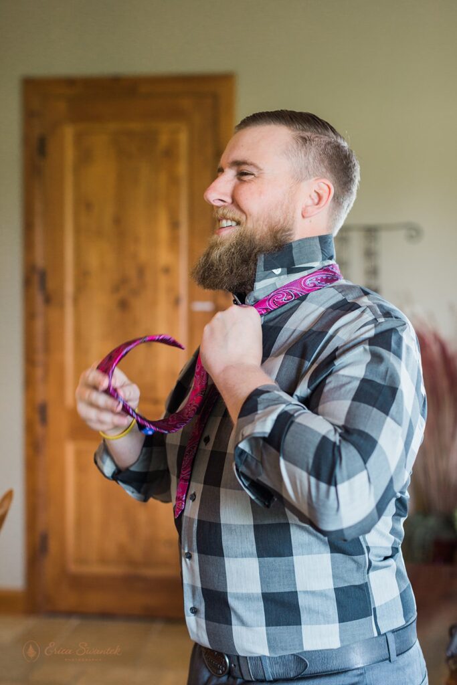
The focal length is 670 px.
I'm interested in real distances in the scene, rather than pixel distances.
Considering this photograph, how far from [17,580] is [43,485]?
523 millimetres

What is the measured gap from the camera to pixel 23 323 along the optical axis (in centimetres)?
346

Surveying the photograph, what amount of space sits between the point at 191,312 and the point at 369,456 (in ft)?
8.31

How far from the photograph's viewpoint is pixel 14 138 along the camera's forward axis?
11.3 feet

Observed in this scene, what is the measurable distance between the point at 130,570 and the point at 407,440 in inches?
110

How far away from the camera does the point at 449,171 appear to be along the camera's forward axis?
327cm

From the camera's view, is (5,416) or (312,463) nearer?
(312,463)

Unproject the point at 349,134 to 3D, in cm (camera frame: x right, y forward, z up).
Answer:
(60, 332, 103)

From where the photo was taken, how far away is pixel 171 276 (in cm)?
335

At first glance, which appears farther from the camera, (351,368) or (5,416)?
(5,416)

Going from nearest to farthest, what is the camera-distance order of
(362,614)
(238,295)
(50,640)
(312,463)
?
(312,463), (362,614), (238,295), (50,640)

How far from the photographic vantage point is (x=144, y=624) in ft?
11.0

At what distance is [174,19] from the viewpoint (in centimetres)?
334

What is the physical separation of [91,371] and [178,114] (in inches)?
98.6

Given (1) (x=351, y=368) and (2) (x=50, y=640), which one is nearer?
(1) (x=351, y=368)

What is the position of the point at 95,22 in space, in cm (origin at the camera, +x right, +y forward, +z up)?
(-67, 338, 161)

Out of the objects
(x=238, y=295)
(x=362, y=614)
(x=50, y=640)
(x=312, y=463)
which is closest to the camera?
(x=312, y=463)

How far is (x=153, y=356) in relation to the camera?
132 inches

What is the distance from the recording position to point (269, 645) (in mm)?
1005

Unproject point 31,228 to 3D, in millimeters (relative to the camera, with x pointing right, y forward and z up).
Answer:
(-1007, 3424, 582)

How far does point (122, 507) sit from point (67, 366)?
2.51ft

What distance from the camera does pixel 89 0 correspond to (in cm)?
337

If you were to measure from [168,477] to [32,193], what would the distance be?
244 cm
